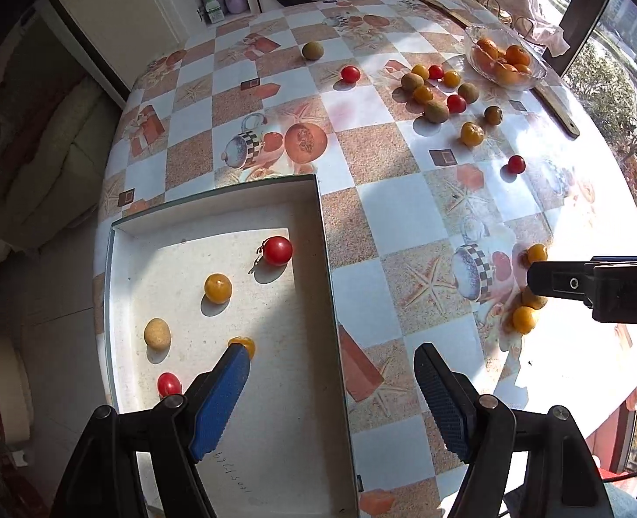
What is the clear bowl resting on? The clear bowl is on the table covered with the patterned cloth.
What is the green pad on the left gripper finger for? The pad on the left gripper finger is blue, not green, and the photo doesn't show what it's for.
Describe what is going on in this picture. A table with a checked, patterned cloth stands in bright sunlight, with small red, orange and greenish-brown round fruits, which look like tomatoes, scattered over it. Some of them lie in a shallow white tray, and others are in a clear bowl at the far end. Black gripper parts reach in from the bottom and the right edge.
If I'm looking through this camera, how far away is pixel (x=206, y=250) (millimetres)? Approx. 227 mm.
